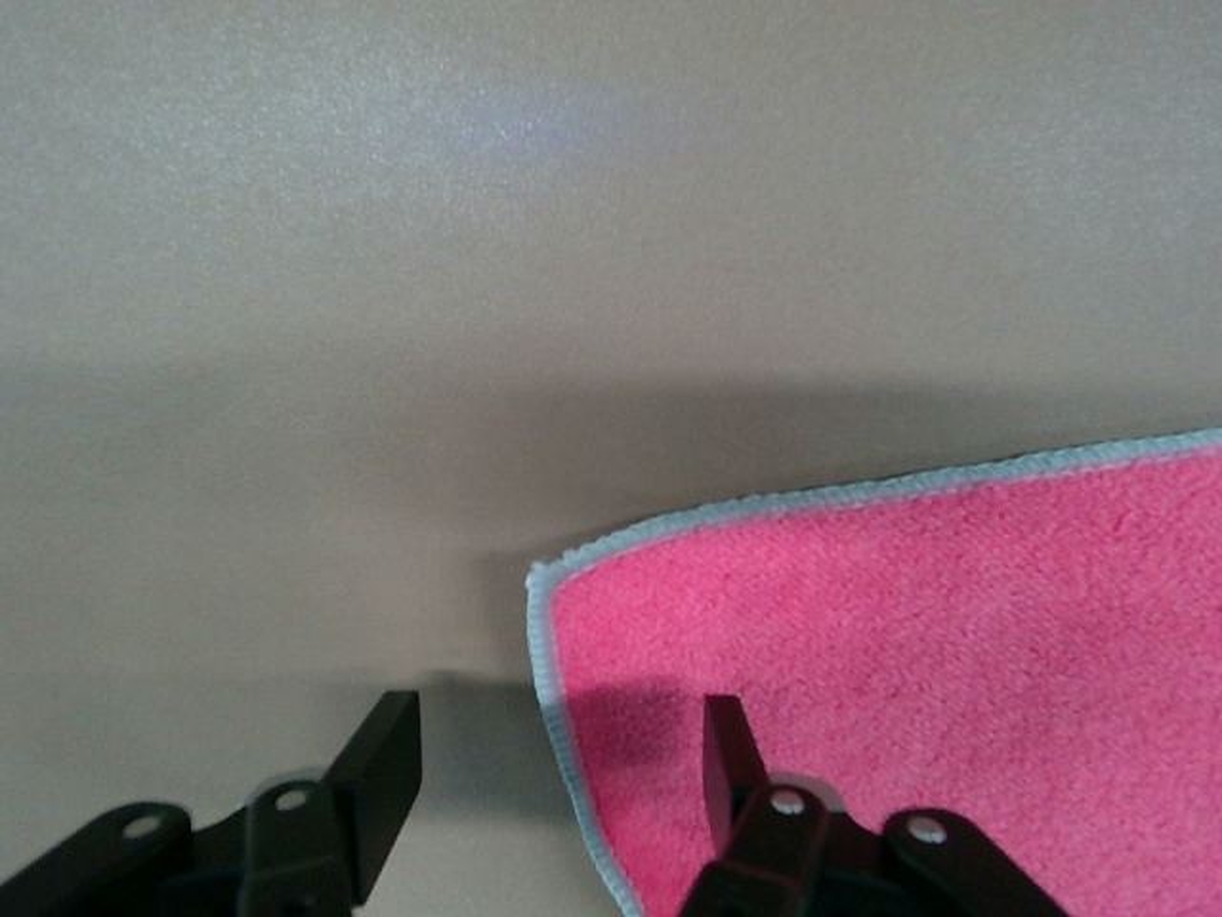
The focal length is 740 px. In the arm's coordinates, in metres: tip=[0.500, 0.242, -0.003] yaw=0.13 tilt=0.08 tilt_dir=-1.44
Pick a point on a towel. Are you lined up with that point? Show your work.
Towel: at (982, 640)
Spot straight below the gripper: (567, 730)
Gap right in the picture ≈ 0.092 m
Gap up in the picture ≈ 0.019 m
Picture right, in the arm's axes = (cos(yaw), sin(yaw)) = (cos(0.13), sin(0.13)) = (0.992, 0.130)
Picture up, in the arm's axes = (-sin(yaw), cos(yaw)) = (-0.130, 0.992)
Move = gap right × picture right + gap up × picture up = 0.092 × (0.992, 0.130) + 0.019 × (-0.130, 0.992) = (0.089, 0.031) m
Target = tip + move = (0.500, 0.242) + (0.089, 0.031) = (0.589, 0.273) m
Distance to move = √(0.089² + 0.031²) = 0.094 m
Lined up (within 0.02 m)? 0.094 ≥ 0.02, so no
